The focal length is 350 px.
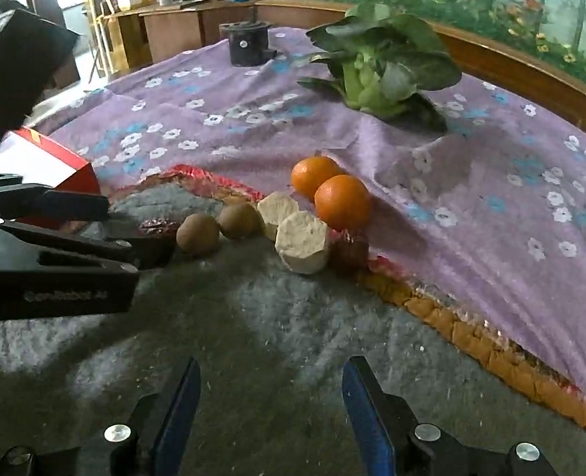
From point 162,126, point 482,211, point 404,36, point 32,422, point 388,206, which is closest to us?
point 32,422

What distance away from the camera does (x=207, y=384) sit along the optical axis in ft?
0.479

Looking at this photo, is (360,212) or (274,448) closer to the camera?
(274,448)

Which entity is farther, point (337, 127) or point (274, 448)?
point (337, 127)

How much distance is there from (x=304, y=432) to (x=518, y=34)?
1.260 metres

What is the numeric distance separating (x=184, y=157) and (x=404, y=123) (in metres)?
0.213

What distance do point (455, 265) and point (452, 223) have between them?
0.147ft

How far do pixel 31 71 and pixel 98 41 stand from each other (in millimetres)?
2290

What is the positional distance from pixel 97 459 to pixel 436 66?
0.352 meters

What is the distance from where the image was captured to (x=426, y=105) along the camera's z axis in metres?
0.334

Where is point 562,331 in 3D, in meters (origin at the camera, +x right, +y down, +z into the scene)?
(0.166, 0.050, 0.161)

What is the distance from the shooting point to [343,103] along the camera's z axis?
13.88 inches

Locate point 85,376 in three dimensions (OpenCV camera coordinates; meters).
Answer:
(-0.103, 0.067, 0.142)

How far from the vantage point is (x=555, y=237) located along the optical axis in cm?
22.5

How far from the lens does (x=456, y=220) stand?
23.0cm

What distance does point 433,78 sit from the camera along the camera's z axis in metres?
0.265

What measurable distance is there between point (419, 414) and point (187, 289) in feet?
0.437

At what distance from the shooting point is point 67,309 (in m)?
0.106

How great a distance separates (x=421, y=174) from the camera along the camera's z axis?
9.90 inches

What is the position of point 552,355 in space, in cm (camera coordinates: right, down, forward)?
(14.6, 5.9, 14.7)

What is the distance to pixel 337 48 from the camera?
338mm

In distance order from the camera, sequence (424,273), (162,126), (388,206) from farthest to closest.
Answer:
(162,126) → (388,206) → (424,273)

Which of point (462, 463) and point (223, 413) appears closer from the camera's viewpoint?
point (462, 463)
